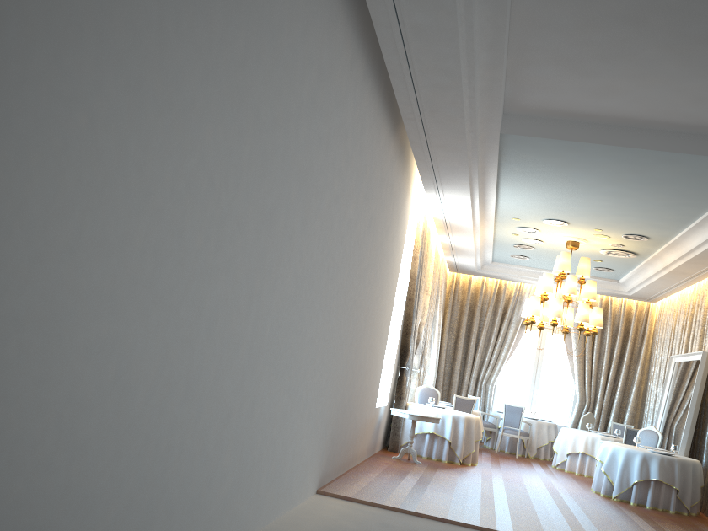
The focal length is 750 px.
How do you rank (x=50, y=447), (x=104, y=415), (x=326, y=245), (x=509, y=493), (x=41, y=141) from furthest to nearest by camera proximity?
(x=509, y=493)
(x=326, y=245)
(x=104, y=415)
(x=50, y=447)
(x=41, y=141)

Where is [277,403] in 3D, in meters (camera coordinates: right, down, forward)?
(-0.59, 1.07, 5.75)

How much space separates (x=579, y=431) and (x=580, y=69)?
944cm

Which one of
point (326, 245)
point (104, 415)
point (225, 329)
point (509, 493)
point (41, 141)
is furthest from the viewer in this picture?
point (509, 493)

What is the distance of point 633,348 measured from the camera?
60.0 feet

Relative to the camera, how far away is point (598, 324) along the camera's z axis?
13.4 meters

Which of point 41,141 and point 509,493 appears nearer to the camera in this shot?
point 41,141

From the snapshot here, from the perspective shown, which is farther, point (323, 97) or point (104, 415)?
point (323, 97)

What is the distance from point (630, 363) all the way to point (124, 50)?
17435mm

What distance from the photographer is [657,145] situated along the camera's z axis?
8532mm

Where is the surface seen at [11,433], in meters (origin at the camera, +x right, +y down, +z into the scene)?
(-1.16, 0.57, 2.49)

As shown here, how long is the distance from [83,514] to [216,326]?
1.40 metres

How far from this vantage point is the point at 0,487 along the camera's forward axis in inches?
97.3

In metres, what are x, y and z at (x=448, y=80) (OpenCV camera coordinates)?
(0.86, -1.69, 6.90)

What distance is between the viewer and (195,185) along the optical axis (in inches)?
144

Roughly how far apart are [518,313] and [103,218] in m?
16.6

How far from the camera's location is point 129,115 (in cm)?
295

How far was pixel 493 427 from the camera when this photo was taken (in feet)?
55.4

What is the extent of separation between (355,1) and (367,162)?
1.90 metres

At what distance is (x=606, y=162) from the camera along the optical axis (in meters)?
9.23

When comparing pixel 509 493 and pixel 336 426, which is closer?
pixel 336 426

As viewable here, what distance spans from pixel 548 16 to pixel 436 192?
4.81 m

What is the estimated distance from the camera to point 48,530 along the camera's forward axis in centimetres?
280
